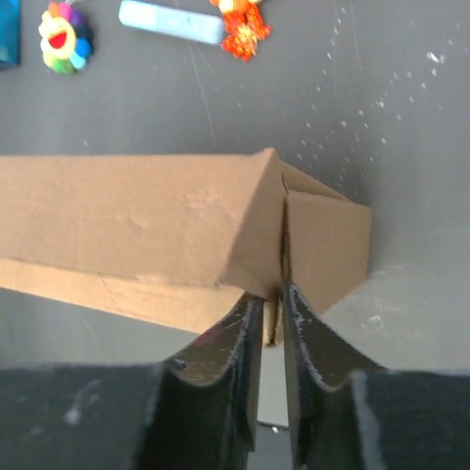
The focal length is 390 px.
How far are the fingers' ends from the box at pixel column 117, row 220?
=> 0.067 m
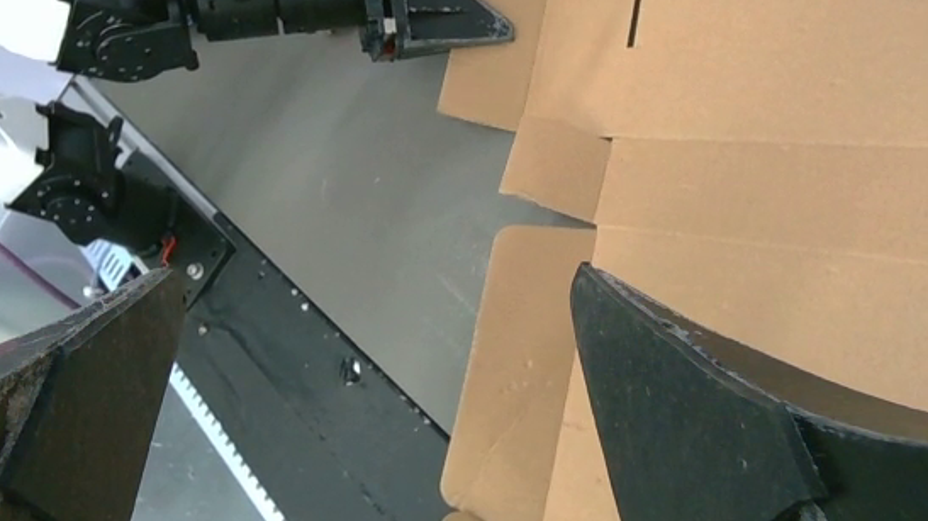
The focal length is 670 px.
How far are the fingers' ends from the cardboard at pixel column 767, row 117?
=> 0.309 m
